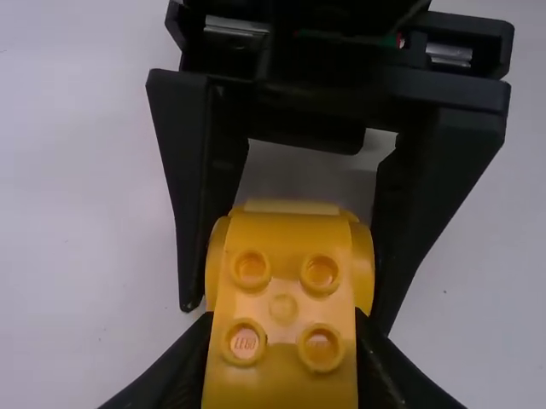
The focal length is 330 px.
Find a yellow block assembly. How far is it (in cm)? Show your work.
Pixel: (291, 263)
Edges: (207, 304), (370, 308)
Size in the image = √((370 − 207)² + (308 − 304)²) = 163 px
Actual size ≈ 4.4 cm
Depth = focal length × actual size / size in the image = 330 × 4.4 / 163 = 8.9 cm
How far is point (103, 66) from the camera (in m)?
0.204
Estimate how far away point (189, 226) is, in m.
0.107
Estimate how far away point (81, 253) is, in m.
0.145
